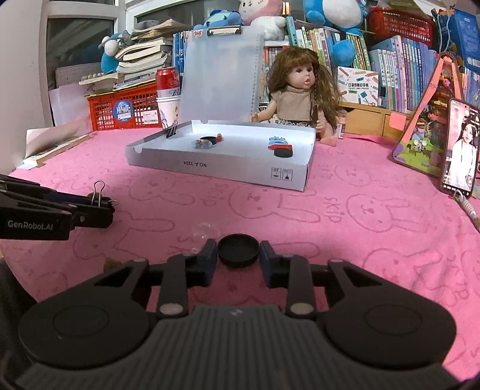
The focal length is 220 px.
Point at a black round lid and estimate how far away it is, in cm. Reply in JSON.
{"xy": [238, 250], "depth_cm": 15.9}
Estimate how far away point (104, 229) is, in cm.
20.5
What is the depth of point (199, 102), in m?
0.564
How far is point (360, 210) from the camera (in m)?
0.231
